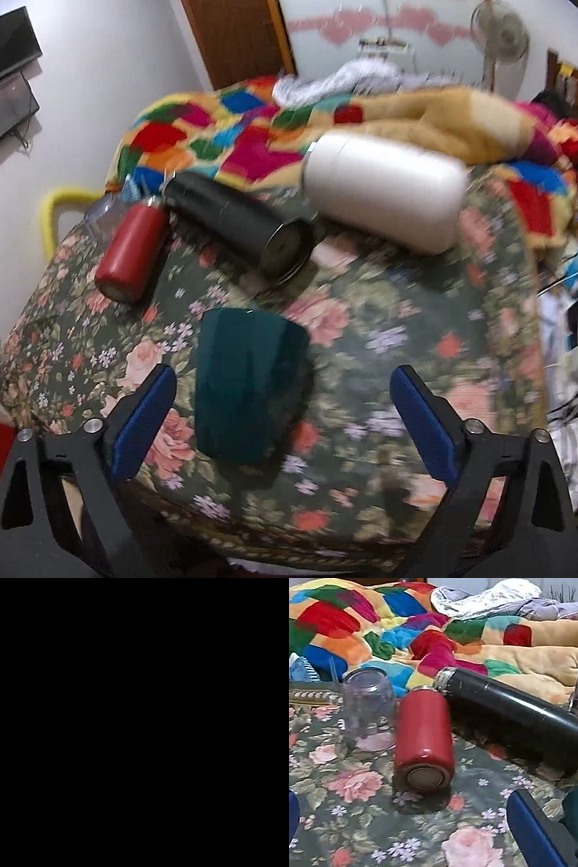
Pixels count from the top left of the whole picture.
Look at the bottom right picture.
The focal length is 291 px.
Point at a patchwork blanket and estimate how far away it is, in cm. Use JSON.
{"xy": [403, 624], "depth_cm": 90.9}
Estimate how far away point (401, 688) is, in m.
0.603
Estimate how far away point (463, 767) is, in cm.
31.8
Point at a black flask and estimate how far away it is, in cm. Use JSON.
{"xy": [516, 718], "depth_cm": 30.1}
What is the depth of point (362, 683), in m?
0.328
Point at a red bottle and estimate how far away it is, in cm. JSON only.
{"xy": [424, 737], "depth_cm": 27.9}
